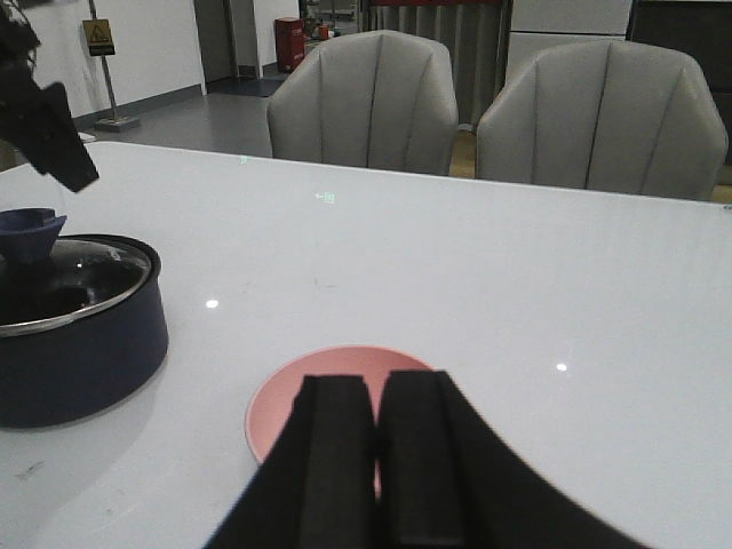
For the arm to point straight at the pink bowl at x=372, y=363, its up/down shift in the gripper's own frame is 14.1 cm down.
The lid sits 38.2 cm from the gripper's fingertips.
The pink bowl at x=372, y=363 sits 29.4 cm from the gripper's fingertips.
